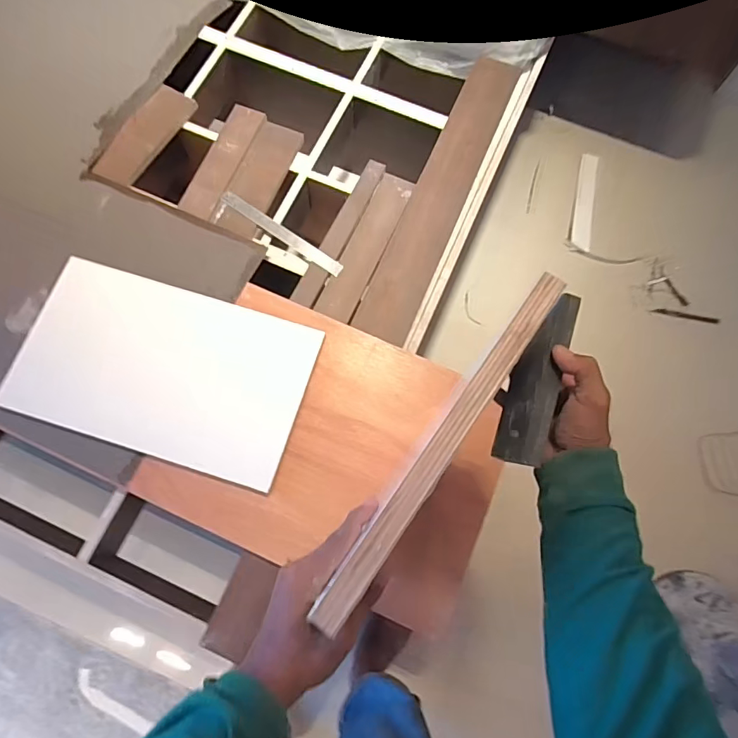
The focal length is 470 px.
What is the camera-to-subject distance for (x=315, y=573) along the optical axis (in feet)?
1.272

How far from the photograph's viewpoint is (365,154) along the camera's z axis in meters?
1.380

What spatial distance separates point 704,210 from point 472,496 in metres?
1.295

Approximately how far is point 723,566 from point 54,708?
1.650m

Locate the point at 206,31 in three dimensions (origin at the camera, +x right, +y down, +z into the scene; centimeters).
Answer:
(-40.8, -84.4, 117.2)

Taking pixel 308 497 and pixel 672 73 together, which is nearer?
pixel 308 497

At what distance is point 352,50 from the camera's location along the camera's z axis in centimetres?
118.9

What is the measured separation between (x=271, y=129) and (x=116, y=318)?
550 mm

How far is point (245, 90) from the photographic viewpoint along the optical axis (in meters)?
1.248

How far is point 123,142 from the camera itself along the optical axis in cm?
106.6

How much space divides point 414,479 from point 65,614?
1156 millimetres

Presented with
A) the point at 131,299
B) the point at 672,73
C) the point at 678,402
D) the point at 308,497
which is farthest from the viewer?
the point at 672,73

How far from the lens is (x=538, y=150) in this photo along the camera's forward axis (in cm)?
145.9

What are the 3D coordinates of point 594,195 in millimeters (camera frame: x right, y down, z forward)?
(692, -533, 1435)

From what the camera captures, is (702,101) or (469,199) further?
(702,101)

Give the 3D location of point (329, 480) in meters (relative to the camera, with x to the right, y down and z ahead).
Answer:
(-0.077, 0.215, 0.907)

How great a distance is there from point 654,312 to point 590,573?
1.220 m

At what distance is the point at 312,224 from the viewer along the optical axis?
112.4cm

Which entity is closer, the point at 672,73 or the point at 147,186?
the point at 147,186

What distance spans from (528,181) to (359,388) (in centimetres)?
95.8

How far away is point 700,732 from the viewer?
28.0cm

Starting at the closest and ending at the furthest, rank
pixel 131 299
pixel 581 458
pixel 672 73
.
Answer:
pixel 581 458 → pixel 131 299 → pixel 672 73

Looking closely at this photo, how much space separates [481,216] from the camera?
1435 millimetres
